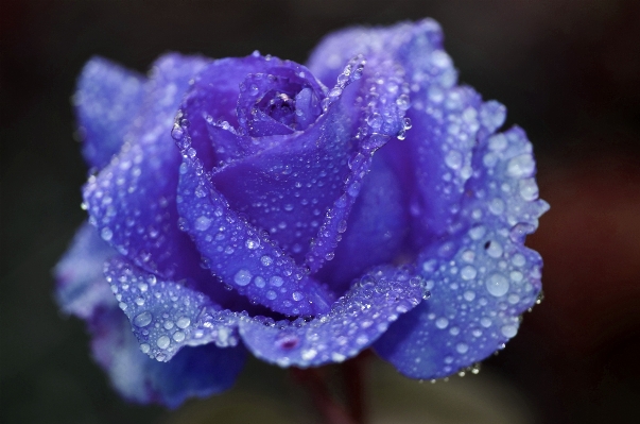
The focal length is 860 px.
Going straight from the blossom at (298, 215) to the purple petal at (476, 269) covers 3.0 centimetres.
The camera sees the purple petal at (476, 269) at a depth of 13.6 centimetres.
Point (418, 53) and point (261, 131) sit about 3.5 centimetres from each other.
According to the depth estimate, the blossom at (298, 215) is 13.2 centimetres from the camera.
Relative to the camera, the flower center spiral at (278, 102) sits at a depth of 13.1 centimetres.
